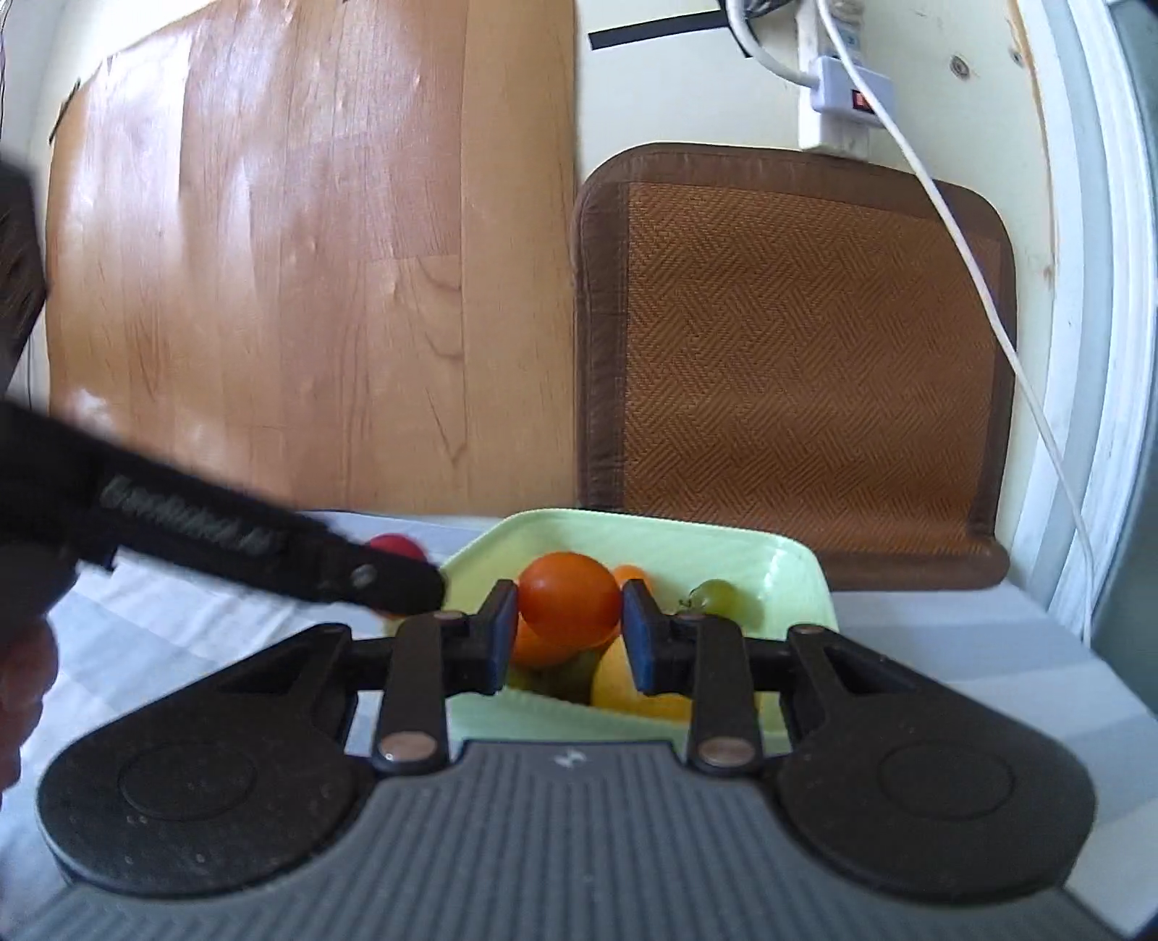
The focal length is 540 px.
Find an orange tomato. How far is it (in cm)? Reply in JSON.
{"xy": [572, 602], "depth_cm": 13.2}
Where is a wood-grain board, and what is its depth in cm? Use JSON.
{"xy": [311, 272], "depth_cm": 41.5}
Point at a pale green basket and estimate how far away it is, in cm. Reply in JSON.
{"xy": [782, 583], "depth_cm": 26.0}
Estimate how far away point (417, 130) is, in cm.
36.6
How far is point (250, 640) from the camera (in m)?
0.248
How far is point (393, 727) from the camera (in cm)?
6.0
